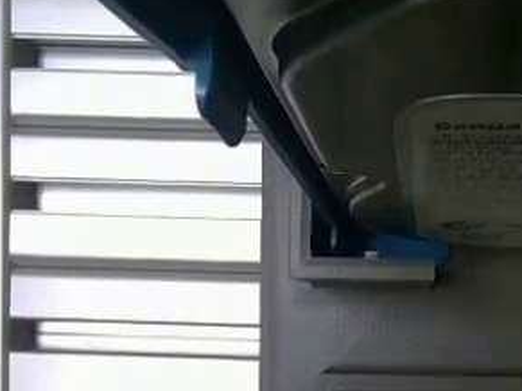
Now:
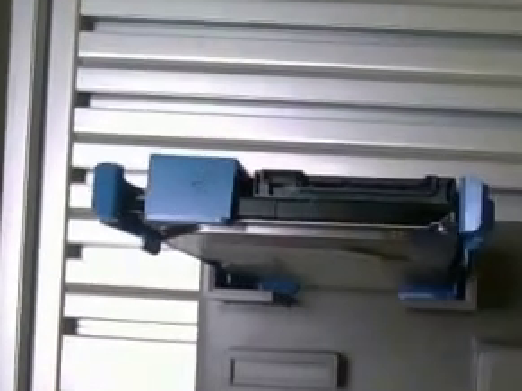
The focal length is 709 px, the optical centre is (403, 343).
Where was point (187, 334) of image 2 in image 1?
[237, 343]
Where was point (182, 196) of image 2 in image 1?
out of view
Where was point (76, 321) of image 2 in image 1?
[32, 326]
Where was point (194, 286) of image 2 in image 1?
[247, 254]
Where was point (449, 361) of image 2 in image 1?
out of view
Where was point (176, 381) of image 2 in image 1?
out of view
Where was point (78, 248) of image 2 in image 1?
[29, 191]
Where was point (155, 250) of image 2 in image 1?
[226, 126]
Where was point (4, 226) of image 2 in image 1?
out of view
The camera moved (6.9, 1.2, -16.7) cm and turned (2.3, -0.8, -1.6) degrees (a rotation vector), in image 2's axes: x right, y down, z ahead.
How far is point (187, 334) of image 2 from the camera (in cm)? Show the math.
In image 1: (237, 343)
Lens distortion: small
Without the rotation = (237, 343) rotated by (-2.3, 0.8, 1.6) degrees = (247, 367)
Parallax in x = 247 - 187 = 60 px
Pixels from centre = 247 - 403 = -156 px
Depth = (focal length × move right - pixels from centre × move ahead) / parallax = (709 × 6.9 - (-156) × (-16.7)) / 60 = (4892.1 - 2605.2) / 60 = 2286.9 / 60 = 38.1 cm
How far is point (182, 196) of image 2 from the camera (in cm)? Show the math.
In image 1: out of view, so can't triangulate
Estimated depth ≈ 20.8 cm
